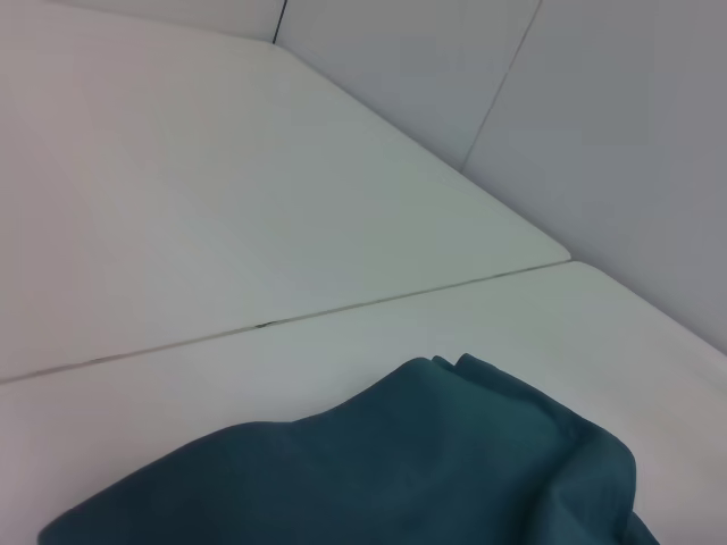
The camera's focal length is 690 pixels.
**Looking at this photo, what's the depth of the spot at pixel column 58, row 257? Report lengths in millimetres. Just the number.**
424

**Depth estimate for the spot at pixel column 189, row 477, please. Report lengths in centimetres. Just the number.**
30.0

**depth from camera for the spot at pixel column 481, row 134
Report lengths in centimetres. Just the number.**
87.7

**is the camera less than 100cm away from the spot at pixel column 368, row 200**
yes

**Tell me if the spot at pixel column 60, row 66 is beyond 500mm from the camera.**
yes

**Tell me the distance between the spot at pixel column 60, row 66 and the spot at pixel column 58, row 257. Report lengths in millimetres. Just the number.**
336

